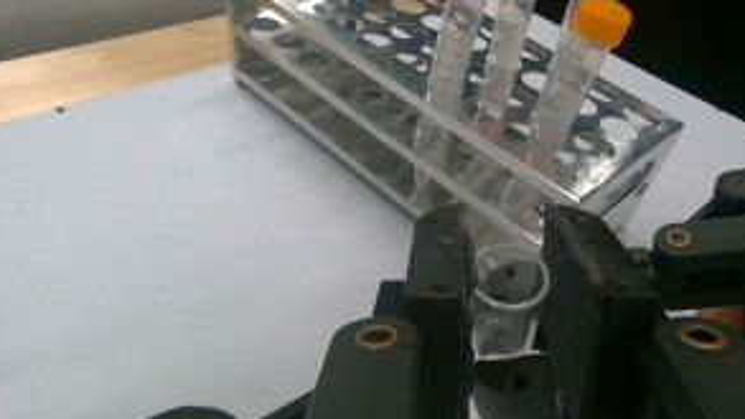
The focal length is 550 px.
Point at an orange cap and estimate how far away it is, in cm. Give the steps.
Pixel: (603, 19)
Opposite edges: (577, 7), (625, 31)
Apparent span = √((625 − 577)² + (31 − 7)²) = 54 px
Actual span ≈ 2.0 cm
Depth = focal length × actual span / apparent span = 550 × 2.0 / 54 = 20.4 cm
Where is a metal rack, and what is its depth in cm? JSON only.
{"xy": [334, 13], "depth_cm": 28.7}
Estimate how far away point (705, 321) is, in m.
0.07
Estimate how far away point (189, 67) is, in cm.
39.6
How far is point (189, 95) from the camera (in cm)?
33.7
